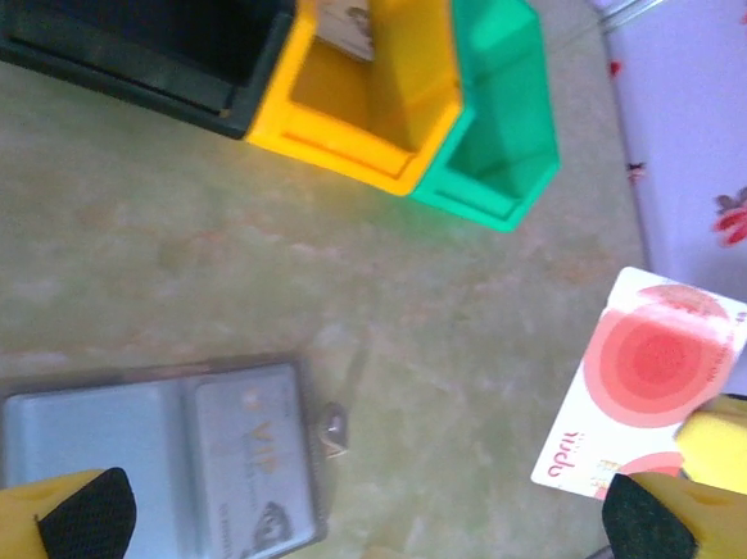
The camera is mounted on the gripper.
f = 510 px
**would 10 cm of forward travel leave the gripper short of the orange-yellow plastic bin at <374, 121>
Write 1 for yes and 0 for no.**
1

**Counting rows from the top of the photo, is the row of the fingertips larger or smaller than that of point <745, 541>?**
smaller

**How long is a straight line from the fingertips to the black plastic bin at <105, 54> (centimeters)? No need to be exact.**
21

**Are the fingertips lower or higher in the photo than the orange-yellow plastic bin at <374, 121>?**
lower

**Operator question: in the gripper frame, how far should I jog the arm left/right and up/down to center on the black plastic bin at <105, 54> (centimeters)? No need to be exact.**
left by 11; up by 6

